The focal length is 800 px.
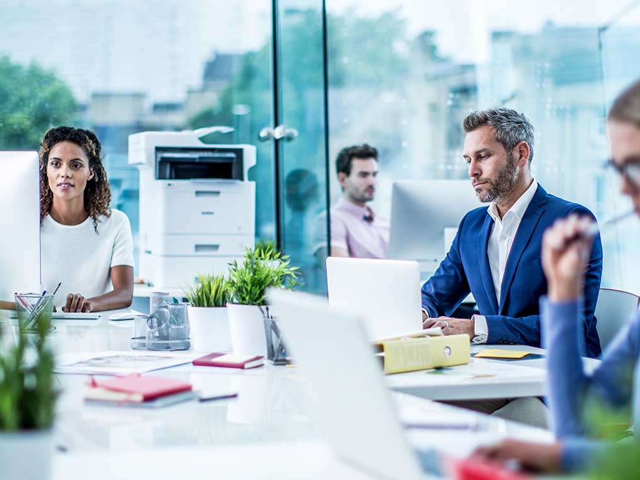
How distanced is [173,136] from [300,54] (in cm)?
146

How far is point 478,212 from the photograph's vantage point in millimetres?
2831

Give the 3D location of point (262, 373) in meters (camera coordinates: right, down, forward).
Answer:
(-0.14, 0.32, 1.91)

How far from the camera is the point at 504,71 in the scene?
5.12m

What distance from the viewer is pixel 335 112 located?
580 centimetres

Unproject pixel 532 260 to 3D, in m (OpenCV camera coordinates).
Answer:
(0.68, 0.07, 2.53)

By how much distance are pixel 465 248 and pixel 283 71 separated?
3278 millimetres

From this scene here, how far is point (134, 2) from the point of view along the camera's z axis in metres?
6.07

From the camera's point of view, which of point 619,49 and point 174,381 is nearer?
point 174,381

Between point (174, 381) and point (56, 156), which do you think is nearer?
point (174, 381)

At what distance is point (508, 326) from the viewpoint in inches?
93.3

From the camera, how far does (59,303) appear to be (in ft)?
10.4

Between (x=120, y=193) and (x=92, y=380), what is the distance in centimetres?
450

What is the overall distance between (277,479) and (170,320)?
4.04 ft

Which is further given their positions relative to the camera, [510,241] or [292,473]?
[510,241]

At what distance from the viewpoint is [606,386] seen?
129 centimetres

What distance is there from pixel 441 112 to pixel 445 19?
67cm

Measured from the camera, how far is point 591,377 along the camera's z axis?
1301 millimetres

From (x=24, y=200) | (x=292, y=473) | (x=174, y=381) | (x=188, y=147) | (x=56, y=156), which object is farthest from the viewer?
(x=188, y=147)

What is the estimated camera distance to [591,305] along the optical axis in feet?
7.85

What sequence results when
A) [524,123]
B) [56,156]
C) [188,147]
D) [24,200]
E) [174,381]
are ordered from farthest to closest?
1. [188,147]
2. [56,156]
3. [524,123]
4. [24,200]
5. [174,381]

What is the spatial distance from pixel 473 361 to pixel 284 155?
3.80 meters

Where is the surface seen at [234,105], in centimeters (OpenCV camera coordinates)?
(-65, -103, 613)
